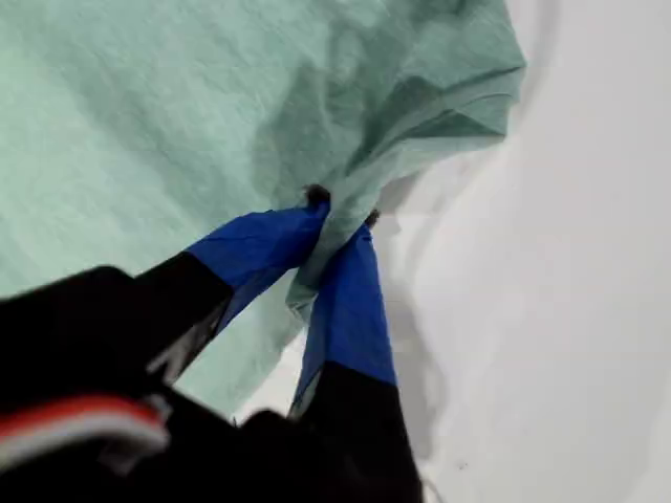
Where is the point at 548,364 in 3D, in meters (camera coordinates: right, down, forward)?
(0.102, 0.053, 0.245)

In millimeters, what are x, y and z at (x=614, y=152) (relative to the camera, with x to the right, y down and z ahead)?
(112, -40, 206)

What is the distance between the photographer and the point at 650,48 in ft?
0.630

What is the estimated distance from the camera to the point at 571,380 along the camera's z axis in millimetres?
245

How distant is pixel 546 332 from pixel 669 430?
0.073 metres

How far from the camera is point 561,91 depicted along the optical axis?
204 millimetres

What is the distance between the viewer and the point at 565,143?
0.210 meters

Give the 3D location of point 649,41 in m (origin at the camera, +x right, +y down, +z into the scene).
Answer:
(0.117, -0.078, 0.191)

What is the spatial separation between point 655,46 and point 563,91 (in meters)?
0.034

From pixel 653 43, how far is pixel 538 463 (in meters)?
0.202

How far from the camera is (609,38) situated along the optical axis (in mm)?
194

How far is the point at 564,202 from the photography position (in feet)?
0.715

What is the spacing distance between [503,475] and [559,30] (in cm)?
22.0

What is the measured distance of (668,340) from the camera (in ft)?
0.737

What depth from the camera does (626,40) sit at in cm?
19.3

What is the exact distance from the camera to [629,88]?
19.8 centimetres

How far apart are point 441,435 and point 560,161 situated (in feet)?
0.511
